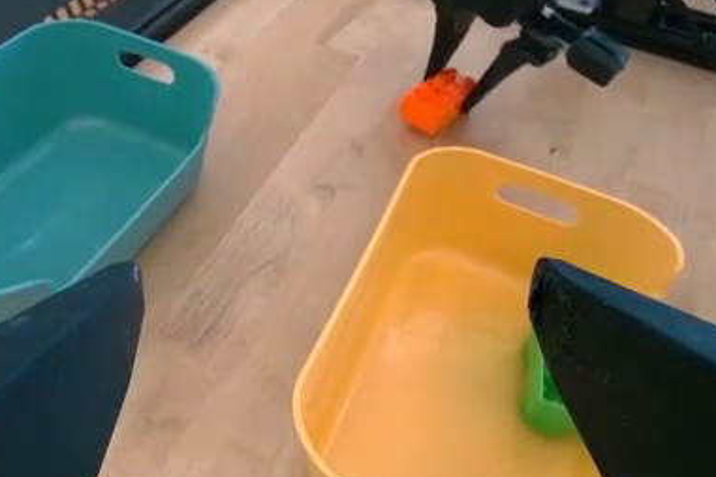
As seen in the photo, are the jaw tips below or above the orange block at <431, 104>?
Below
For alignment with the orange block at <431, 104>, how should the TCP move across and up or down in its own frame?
Right 102 millimetres, down 43 millimetres
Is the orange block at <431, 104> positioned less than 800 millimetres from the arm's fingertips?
Yes
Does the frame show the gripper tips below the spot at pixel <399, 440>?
No
